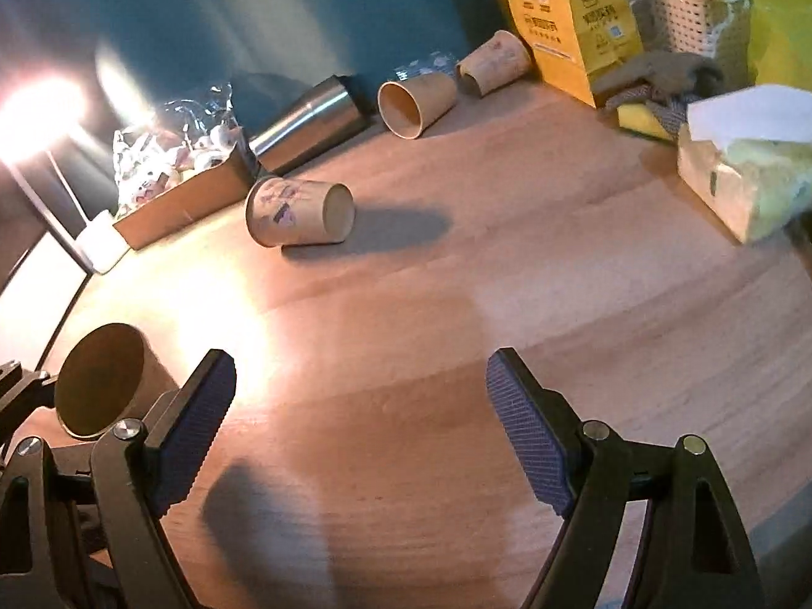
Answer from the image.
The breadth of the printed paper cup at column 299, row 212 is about 0.061 meters.
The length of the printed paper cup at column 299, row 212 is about 0.104 meters.
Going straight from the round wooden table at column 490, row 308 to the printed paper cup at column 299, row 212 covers 0.179 meters.
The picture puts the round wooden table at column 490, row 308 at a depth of 0.228 meters.
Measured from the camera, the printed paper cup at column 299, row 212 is 0.324 meters away.
